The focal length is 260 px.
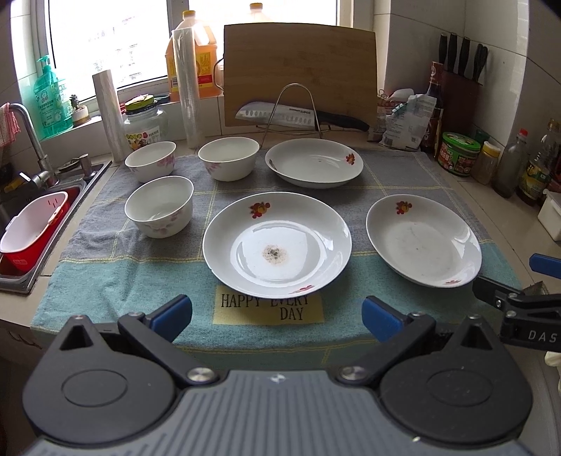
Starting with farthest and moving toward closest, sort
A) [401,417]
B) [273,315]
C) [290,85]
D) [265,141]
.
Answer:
[265,141]
[290,85]
[273,315]
[401,417]

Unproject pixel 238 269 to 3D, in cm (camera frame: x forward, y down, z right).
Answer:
(31.0, 4.1, -4.7)

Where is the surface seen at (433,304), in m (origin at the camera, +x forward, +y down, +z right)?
(0.271, 0.085, 0.190)

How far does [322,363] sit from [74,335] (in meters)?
0.240

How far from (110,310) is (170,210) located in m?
0.190

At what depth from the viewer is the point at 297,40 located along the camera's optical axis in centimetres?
46.1

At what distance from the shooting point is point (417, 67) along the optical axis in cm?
52.3

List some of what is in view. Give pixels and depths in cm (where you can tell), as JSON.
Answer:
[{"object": "wire rack", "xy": [315, 111]}, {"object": "cutting board", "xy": [300, 70], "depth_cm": 49.3}, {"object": "sink", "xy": [36, 270]}]

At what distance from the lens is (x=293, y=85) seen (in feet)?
1.571

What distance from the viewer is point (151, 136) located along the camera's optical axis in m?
0.517

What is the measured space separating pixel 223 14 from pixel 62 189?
60.9 centimetres

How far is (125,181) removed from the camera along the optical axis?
1.581 ft

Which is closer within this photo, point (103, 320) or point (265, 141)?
point (103, 320)

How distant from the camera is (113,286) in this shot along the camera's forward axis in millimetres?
293

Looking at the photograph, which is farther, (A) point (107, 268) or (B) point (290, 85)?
(B) point (290, 85)

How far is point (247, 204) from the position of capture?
1.222 ft

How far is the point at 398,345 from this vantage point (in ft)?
0.232

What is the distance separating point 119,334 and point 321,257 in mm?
268
